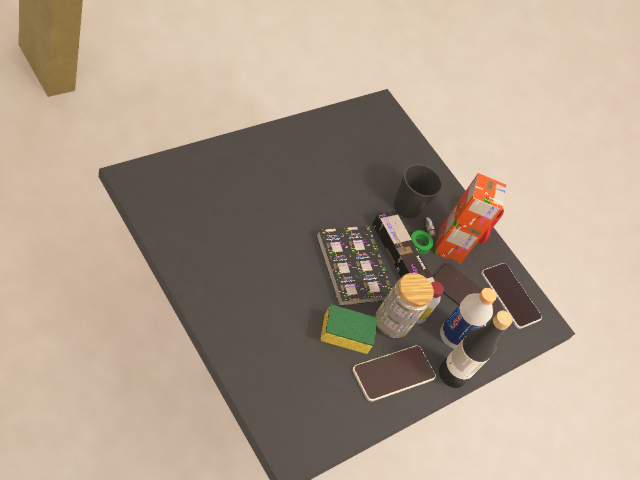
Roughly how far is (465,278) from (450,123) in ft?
4.495

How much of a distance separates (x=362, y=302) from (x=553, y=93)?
1.969 m

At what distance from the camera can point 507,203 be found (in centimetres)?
297.1

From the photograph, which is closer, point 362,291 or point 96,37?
point 362,291

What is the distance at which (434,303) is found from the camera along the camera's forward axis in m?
1.704

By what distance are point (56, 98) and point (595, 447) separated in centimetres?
193.2

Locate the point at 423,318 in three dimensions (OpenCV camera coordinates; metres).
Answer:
(0.210, 0.159, 1.747)

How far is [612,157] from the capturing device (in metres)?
3.272

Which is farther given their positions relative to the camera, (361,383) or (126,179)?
(126,179)

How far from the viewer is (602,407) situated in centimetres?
259.7

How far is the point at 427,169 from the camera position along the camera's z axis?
74.23 inches

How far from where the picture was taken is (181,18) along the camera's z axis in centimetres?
302.6

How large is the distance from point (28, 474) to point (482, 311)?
1134 millimetres

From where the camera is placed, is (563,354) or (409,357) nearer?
(409,357)

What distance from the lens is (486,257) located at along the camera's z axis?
1.918m

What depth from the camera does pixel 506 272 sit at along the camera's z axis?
1.899 meters

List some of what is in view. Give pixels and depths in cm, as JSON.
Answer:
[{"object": "bottle", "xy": [473, 351], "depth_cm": 159.3}, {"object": "sponge", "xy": [349, 329], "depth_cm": 165.8}]

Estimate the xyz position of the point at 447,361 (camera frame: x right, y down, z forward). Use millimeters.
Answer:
(248, 237, 1677)
